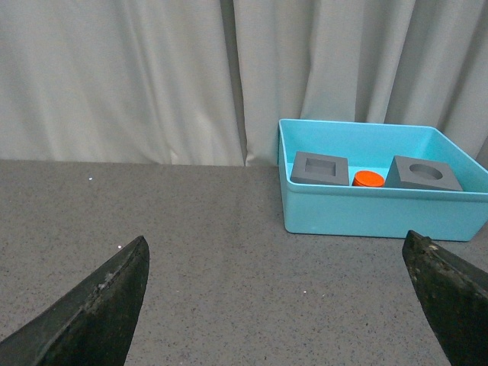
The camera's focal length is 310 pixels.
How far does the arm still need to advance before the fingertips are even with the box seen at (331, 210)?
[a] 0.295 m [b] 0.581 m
a
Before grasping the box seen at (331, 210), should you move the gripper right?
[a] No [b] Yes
b
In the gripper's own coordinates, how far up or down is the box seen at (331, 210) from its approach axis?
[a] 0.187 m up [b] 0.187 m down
b
